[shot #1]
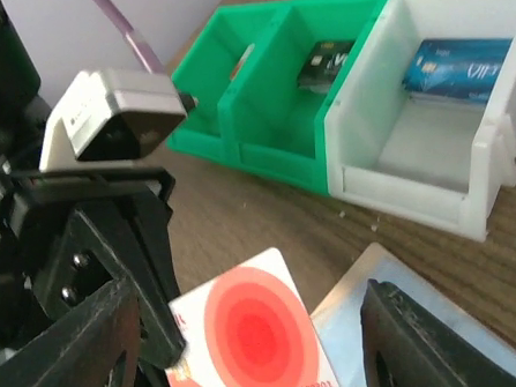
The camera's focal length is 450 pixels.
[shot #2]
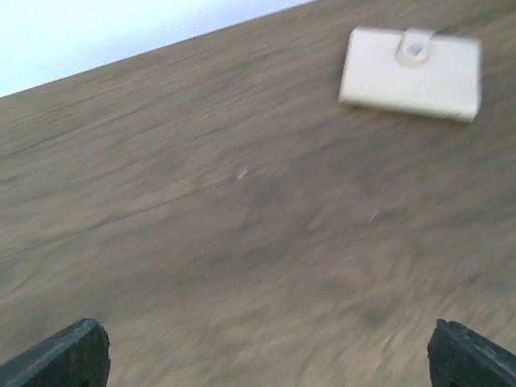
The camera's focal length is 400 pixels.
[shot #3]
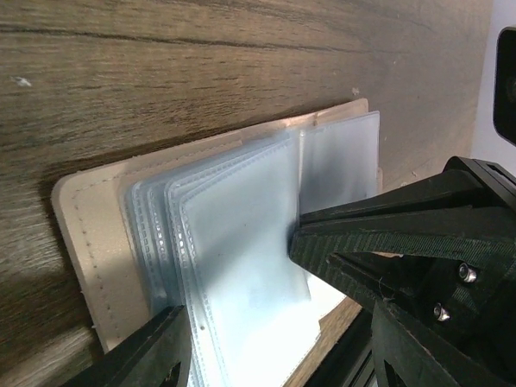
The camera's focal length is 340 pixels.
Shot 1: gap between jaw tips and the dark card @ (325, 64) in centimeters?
39.3 cm.

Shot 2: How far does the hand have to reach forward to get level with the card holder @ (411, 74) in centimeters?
26.4 cm.

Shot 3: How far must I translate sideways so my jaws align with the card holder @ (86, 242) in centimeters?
4.5 cm left.

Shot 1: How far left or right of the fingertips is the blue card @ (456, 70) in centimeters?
16.9 cm right.

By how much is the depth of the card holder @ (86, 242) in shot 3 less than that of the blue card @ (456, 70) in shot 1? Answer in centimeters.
28.8 cm.

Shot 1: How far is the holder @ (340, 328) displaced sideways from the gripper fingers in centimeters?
6.7 cm right.

